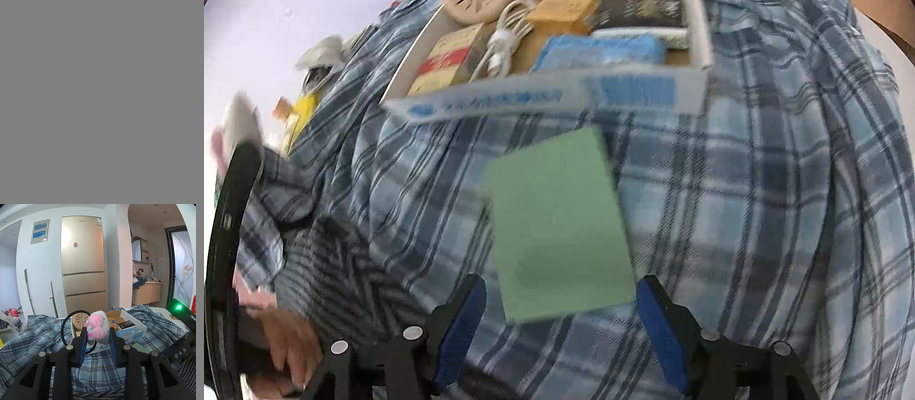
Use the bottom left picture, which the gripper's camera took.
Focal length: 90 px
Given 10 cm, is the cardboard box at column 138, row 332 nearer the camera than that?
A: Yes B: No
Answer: B
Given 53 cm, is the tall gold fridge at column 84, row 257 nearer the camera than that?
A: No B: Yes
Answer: A
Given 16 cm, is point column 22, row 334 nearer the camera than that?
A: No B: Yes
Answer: A
